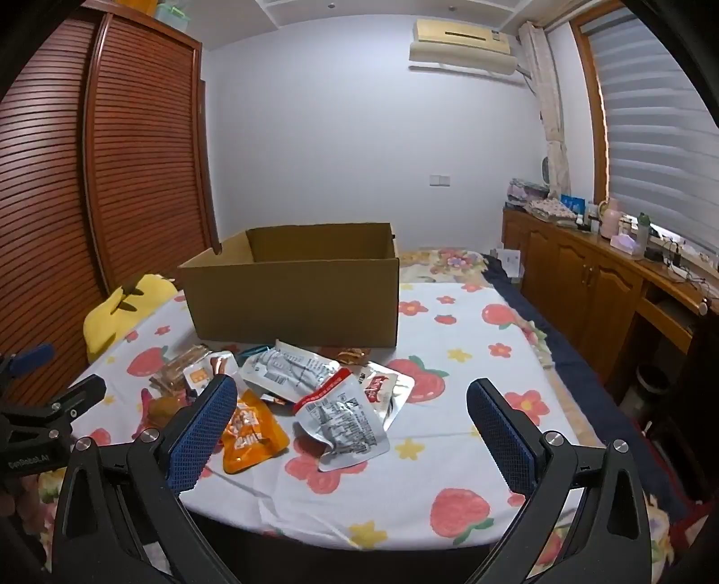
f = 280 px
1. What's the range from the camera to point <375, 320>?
~34.4 cm
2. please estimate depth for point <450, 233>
~221.0 cm
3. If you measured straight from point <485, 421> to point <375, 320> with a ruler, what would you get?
~26.2 cm
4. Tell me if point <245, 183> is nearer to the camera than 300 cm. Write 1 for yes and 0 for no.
1
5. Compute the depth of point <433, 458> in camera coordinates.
~20.5 cm
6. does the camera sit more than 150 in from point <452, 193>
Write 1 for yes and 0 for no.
0
